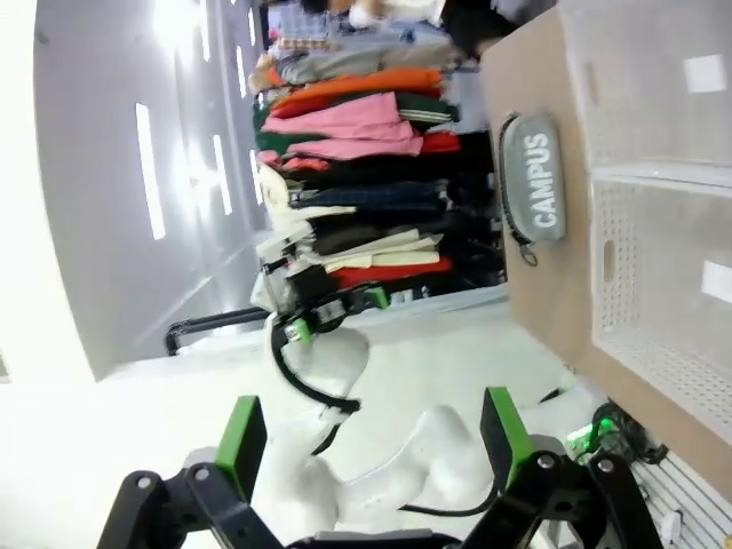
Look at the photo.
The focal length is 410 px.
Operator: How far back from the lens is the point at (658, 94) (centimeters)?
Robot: 34.4 cm
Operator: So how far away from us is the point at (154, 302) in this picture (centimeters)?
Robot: 268.1 cm
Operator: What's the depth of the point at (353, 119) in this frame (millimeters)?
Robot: 1606 mm
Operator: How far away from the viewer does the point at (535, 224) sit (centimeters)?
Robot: 62.2 cm
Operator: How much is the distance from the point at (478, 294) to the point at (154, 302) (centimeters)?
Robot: 216.2 cm
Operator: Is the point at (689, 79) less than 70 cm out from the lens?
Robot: yes
